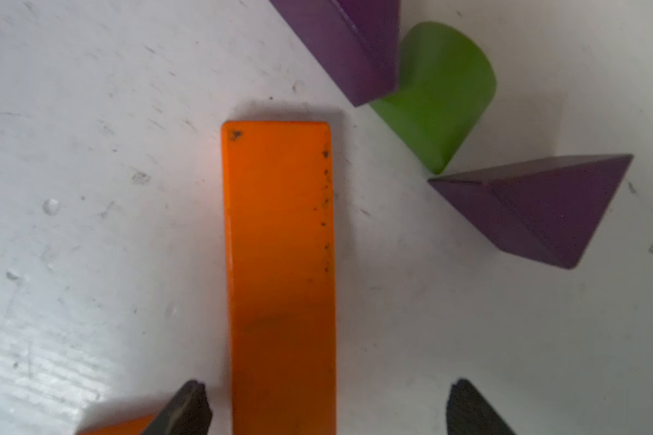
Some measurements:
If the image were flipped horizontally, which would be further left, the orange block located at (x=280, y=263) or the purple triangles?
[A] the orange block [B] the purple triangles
B
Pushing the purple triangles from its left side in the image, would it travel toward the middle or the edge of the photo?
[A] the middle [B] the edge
B
